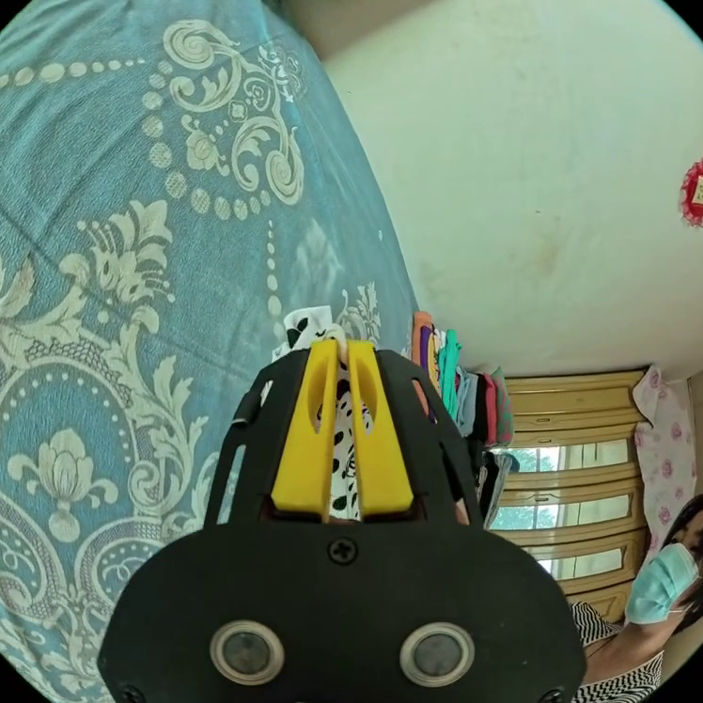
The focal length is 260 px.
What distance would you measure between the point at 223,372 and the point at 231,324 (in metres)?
0.049

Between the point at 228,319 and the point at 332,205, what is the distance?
1.065 ft

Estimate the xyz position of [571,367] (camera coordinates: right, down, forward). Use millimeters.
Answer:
(1933, 136, 1837)

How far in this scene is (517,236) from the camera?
85.0 centimetres

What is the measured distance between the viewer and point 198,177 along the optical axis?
0.194 meters

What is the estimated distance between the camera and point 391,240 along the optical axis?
0.824 metres

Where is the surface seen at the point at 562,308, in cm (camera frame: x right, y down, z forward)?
(118.0, -23.6, 118.8)

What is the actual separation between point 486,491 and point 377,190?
5.317 feet

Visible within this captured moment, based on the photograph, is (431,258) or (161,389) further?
(431,258)

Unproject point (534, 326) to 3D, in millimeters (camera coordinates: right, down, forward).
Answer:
(1126, -152, 1397)

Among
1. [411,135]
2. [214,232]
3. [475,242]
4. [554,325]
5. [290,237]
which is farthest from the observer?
[554,325]

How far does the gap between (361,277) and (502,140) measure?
600 mm

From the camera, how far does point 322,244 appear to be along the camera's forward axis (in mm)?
416

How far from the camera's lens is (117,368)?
140mm

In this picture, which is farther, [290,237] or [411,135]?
[411,135]

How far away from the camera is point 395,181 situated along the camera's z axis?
0.730 m

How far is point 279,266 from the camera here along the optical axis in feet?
1.039

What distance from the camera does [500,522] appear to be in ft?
5.663

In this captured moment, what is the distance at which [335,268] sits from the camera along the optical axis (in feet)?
1.504

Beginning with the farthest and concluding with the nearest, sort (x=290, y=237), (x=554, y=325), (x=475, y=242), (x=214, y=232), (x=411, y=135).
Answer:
1. (x=554, y=325)
2. (x=475, y=242)
3. (x=411, y=135)
4. (x=290, y=237)
5. (x=214, y=232)

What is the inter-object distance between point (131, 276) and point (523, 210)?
1071 mm

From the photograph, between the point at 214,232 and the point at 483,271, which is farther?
the point at 483,271

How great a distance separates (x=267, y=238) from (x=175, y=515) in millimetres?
308
